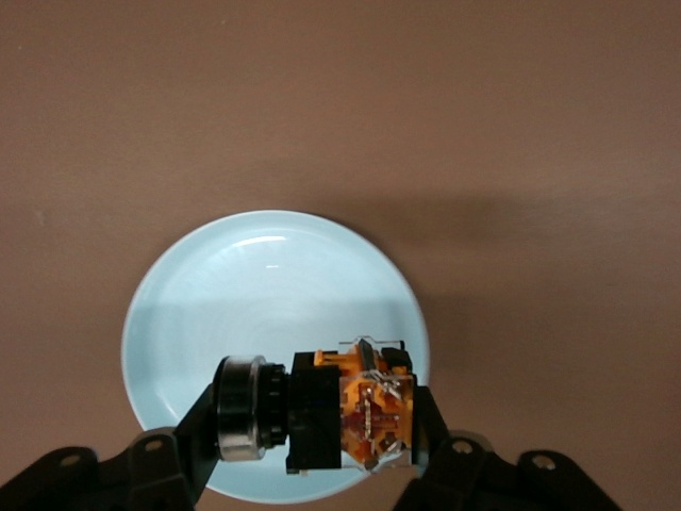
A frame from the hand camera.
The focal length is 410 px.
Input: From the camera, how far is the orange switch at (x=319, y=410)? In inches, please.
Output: Around 5.1 in
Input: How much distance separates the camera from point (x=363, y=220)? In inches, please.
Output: Around 10.4 in
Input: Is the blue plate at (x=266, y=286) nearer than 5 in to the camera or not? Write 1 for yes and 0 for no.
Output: 0
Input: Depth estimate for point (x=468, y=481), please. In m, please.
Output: Around 0.095 m
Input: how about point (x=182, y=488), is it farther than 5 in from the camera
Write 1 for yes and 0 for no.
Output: 0
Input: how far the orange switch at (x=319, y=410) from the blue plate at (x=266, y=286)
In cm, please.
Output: Around 14.2 cm
